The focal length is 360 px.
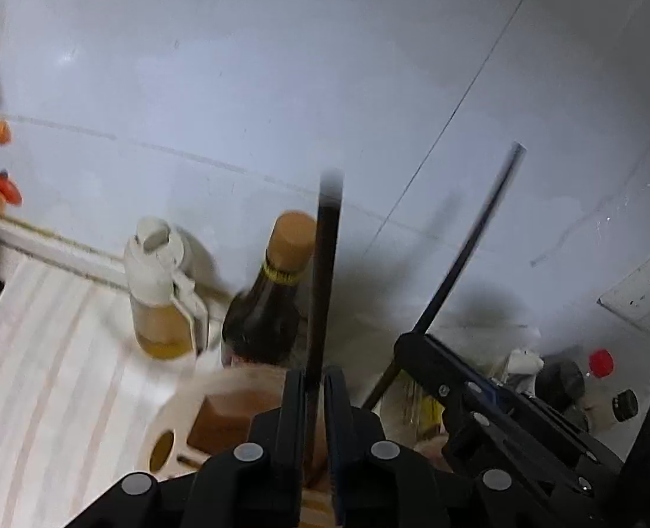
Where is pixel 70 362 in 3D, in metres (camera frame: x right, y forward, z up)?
(-0.297, 0.334, -0.111)

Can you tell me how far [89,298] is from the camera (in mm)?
381

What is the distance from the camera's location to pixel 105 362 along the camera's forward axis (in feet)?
1.15

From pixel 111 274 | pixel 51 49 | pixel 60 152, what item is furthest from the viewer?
pixel 111 274

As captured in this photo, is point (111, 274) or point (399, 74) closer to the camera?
point (399, 74)

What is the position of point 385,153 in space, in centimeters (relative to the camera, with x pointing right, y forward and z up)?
(4.2, 24.2, 7.7)

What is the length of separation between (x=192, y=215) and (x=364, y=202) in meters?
0.16

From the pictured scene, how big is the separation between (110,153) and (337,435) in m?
0.30

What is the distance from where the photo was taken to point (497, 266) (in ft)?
1.02

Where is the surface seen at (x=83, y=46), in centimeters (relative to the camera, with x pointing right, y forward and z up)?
(-17.6, 18.8, 16.6)

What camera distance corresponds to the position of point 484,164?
0.764 ft

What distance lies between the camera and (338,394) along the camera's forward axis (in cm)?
9.9

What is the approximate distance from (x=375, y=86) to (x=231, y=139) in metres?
0.11

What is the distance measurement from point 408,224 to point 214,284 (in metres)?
0.23

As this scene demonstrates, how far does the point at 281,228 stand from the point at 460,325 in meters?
0.24

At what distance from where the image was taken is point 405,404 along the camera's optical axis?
1.158 feet

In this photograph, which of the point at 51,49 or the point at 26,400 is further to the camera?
the point at 26,400

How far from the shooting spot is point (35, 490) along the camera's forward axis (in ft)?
0.78

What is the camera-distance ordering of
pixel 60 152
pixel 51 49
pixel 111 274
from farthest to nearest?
pixel 111 274
pixel 60 152
pixel 51 49

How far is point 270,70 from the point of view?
8.00 inches

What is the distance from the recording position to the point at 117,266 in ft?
1.26

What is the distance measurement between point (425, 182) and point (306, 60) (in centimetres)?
12.1

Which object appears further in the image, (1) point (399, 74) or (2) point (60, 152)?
(2) point (60, 152)
